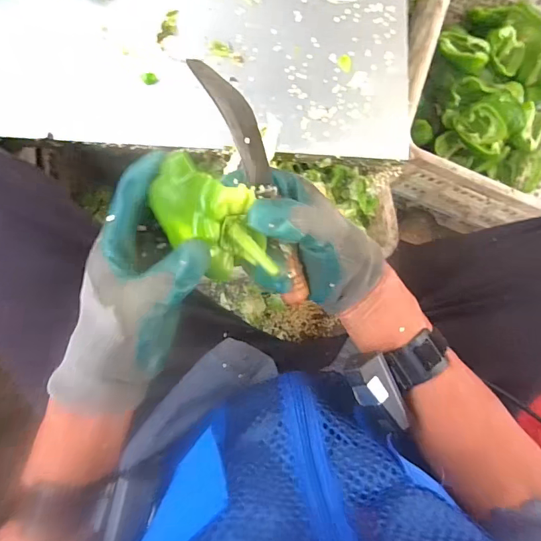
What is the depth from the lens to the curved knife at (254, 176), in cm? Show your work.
Opposite edges: (200, 60), (301, 304)
Real span parallel to the image plane ~ 21.8 cm
Span in pixels = sqrt((301 - 200)**2 + (304 - 60)**2) = 264 px
Focal length ~ 420 px
Depth = focal length * real span / span in pixels = 420 * 21.8 / 264 = 34.7 cm
